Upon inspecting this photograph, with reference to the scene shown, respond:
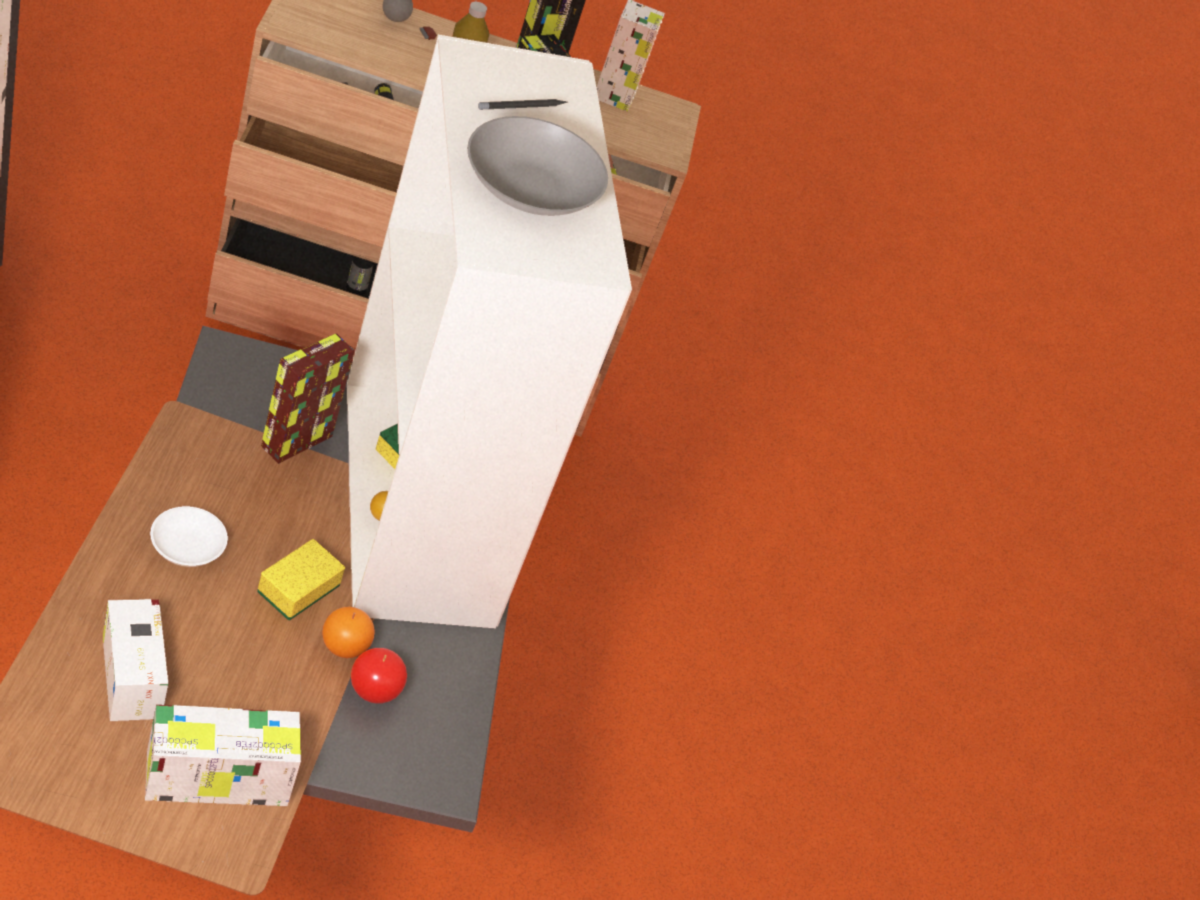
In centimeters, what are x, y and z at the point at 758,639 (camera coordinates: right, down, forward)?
(31.2, 37.3, 363.0)

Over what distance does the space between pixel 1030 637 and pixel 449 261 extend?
191.1 cm

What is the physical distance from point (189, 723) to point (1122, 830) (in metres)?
2.129

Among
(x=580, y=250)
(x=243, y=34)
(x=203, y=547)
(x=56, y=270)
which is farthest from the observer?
(x=243, y=34)

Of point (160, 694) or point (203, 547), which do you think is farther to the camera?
point (203, 547)

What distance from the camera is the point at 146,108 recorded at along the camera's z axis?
419.3 centimetres

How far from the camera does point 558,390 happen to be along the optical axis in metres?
2.103

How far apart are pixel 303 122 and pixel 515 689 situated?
110.5 cm

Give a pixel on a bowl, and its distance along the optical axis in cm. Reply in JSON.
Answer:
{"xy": [537, 165], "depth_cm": 209.7}

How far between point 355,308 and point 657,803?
1.107m

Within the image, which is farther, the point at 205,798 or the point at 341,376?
the point at 341,376

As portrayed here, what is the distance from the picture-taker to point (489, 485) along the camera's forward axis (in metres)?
2.213

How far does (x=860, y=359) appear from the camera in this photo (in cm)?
430.4

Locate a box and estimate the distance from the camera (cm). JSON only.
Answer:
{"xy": [134, 659], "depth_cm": 215.0}

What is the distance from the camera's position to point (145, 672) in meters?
2.142

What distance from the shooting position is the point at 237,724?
210.4 centimetres

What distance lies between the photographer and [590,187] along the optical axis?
2072 millimetres

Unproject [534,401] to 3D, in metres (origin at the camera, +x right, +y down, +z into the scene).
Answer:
(-0.075, -0.056, 2.112)

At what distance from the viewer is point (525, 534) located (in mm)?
2289
